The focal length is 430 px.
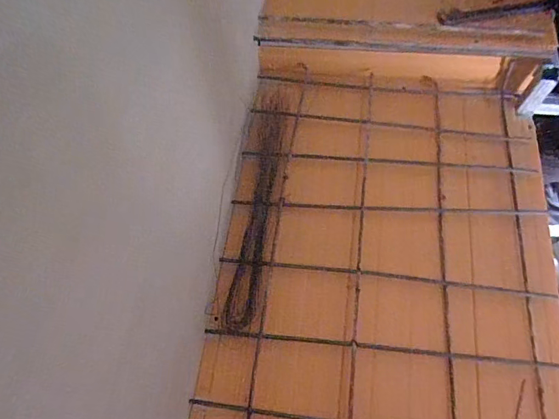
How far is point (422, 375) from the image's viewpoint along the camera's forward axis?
25.30 inches

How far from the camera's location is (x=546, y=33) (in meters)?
0.812

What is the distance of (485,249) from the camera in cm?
73.0

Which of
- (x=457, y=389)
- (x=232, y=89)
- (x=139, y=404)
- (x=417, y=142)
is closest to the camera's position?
(x=139, y=404)

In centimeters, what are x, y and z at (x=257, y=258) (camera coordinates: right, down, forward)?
(-3.8, 8.2, 71.4)

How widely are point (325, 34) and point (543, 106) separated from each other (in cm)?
47.6

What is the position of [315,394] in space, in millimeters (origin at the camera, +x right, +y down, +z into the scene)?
(55, 283, 654)

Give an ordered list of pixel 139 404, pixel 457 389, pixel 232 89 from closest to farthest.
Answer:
pixel 139 404, pixel 457 389, pixel 232 89

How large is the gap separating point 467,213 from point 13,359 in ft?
2.327

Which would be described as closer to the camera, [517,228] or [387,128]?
[517,228]

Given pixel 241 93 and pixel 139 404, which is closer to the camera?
pixel 139 404

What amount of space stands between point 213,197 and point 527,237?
0.524 m

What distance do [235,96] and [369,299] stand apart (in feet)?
1.319

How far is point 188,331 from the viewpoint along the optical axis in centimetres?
57.6

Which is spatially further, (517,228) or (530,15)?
(530,15)

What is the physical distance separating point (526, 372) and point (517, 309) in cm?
9.3

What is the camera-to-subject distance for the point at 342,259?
28.52 inches

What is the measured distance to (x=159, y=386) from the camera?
483mm

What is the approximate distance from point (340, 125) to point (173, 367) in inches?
21.19

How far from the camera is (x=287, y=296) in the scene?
698 millimetres

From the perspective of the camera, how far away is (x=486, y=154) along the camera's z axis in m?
0.808

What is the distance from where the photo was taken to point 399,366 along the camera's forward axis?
64.7 centimetres

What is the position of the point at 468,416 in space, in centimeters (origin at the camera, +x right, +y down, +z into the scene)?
(26.7, 29.3, 61.5)
